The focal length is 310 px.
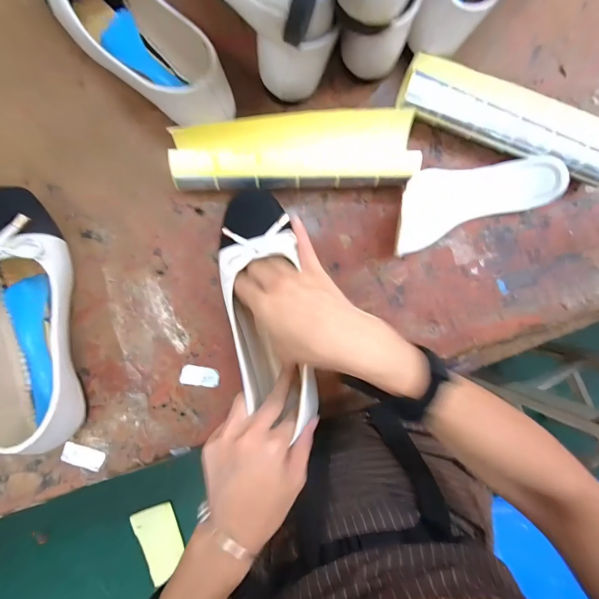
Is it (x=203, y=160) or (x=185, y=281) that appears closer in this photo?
(x=203, y=160)

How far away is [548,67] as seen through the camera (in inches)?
14.52

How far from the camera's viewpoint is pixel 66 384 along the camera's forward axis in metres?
0.29

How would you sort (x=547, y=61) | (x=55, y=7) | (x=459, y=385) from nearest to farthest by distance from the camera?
1. (x=459, y=385)
2. (x=55, y=7)
3. (x=547, y=61)

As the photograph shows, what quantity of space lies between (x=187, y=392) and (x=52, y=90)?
348mm

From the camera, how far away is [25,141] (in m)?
0.33

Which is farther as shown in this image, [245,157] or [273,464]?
[245,157]

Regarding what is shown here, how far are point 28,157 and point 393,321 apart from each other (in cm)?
43.1

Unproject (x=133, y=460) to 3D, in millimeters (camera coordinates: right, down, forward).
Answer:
(-178, 173, 333)

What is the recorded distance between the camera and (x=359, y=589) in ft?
0.82

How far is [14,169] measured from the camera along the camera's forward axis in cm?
32.3

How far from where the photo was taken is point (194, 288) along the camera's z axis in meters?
0.34

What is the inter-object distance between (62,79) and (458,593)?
58.1 centimetres

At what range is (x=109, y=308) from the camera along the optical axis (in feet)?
1.09

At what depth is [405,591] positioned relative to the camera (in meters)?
0.23

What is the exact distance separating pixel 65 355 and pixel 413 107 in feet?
1.41

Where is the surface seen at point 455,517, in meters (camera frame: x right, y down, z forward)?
(0.167, 0.235, 0.334)

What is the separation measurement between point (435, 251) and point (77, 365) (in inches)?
16.36

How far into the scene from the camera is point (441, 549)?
282mm

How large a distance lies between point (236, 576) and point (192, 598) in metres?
0.04

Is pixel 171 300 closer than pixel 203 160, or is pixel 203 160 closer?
pixel 203 160

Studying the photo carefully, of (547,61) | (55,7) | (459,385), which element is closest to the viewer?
(459,385)

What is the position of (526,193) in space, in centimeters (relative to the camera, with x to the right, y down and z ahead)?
(25.1, -11.7, 34.5)
